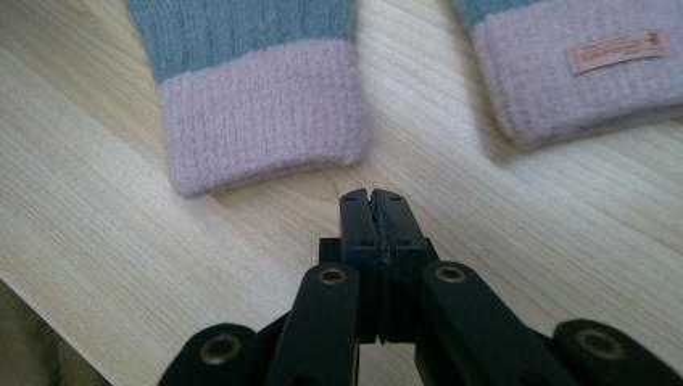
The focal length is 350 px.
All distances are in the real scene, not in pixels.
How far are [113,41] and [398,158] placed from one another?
14.8 centimetres

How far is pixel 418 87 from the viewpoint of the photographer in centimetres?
14.7

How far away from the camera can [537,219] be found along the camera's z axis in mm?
135

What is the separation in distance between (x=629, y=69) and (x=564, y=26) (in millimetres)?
27

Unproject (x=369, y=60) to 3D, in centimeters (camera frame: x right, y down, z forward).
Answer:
(1.2, -5.8, 15.2)

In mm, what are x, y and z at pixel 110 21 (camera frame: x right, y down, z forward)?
(-113, -84, 170)

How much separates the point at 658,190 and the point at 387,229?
120 mm

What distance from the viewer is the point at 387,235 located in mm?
81

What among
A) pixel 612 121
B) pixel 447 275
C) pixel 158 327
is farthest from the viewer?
pixel 158 327

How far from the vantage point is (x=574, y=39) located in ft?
0.416

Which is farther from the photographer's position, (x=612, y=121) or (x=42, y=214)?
(x=42, y=214)

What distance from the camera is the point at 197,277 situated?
0.146 m

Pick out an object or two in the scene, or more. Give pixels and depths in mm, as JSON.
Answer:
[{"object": "small pink label", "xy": [616, 52], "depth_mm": 120}]

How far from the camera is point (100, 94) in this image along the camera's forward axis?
0.539ft

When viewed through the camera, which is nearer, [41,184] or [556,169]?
[556,169]

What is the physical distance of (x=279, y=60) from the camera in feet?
0.454

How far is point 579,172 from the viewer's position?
0.445 feet

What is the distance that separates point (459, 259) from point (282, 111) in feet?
0.293
